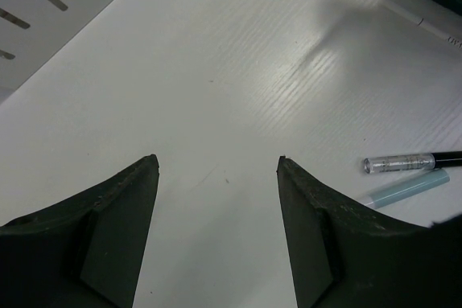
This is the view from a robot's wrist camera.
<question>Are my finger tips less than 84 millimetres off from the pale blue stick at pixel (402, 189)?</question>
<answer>no</answer>
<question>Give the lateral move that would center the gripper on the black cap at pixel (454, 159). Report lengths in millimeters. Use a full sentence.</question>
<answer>The sideways correction needed to align the end effector with the black cap at pixel (454, 159) is 201 millimetres right.</answer>
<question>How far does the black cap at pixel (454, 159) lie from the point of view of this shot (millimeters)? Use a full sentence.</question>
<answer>From the viewpoint of this photo, the black cap at pixel (454, 159) is 271 millimetres away.</answer>
